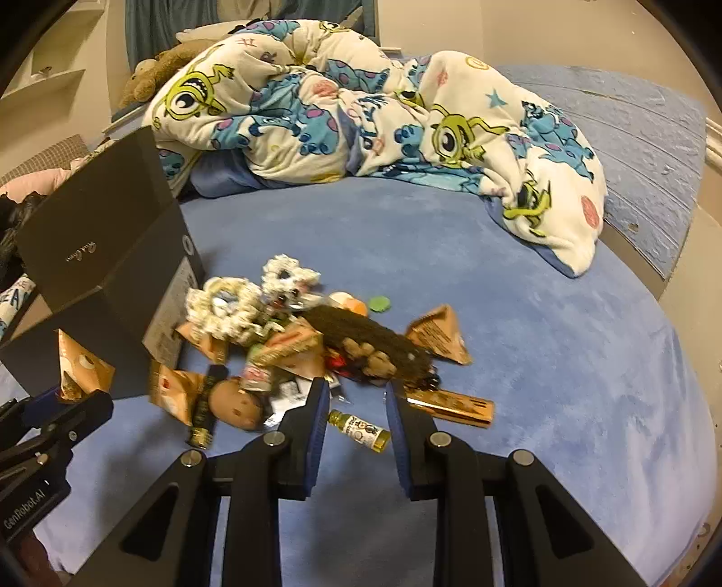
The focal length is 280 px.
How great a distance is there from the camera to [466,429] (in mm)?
173

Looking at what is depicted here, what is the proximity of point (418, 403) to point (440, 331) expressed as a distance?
58 mm

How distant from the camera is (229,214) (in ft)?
1.721

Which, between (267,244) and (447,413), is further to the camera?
(267,244)

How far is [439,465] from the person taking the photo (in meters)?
0.067

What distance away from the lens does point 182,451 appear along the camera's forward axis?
17.2cm

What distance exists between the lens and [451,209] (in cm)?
42.7

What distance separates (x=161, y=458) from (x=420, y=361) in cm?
22.7

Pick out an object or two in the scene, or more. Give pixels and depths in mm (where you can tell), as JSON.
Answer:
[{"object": "gold wrapper", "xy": [451, 407], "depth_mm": 177}, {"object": "packet", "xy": [81, 366]}, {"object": "small yellow-filled bottle", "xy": [359, 427], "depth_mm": 117}, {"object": "brown furry toy", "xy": [370, 339], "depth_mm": 191}]

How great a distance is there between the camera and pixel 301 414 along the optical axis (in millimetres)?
88

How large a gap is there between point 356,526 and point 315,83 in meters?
0.819

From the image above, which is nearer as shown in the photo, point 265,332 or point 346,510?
point 346,510

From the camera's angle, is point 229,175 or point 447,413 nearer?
point 447,413

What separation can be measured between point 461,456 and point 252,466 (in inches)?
2.22

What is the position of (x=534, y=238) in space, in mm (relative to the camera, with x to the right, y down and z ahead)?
(242, -99, 308)

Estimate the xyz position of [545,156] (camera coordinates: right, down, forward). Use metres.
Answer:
(0.334, -0.274, 0.345)

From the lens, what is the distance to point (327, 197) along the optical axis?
1.703ft

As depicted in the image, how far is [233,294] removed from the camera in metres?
0.235
